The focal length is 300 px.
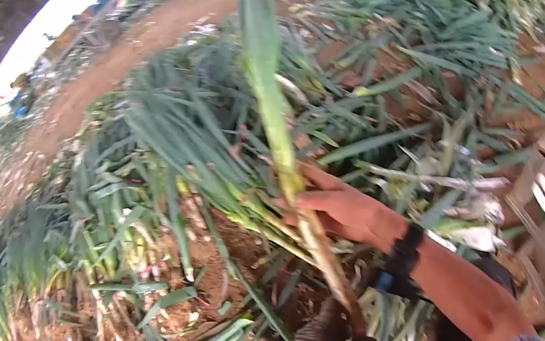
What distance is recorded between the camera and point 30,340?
3.021ft

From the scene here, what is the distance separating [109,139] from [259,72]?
102.5cm

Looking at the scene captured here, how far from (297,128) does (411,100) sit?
46.4 centimetres

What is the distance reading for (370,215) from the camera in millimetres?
333

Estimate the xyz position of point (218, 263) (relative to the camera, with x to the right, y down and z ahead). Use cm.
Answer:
(-17.4, 30.3, 92.4)

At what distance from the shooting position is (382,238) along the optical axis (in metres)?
0.328

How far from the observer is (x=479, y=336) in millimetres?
234

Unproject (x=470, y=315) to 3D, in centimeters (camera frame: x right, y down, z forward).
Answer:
(23.1, 14.8, 25.0)

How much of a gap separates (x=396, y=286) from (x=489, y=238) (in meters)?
0.497

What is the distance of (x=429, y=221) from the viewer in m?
0.674

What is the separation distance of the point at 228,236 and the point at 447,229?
2.243 feet

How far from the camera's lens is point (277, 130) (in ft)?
1.378

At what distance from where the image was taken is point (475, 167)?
73.3 cm

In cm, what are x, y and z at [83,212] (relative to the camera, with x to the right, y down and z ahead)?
(-80.6, 15.2, 107.4)

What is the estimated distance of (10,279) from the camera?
3.642 ft

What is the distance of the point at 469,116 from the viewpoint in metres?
0.856
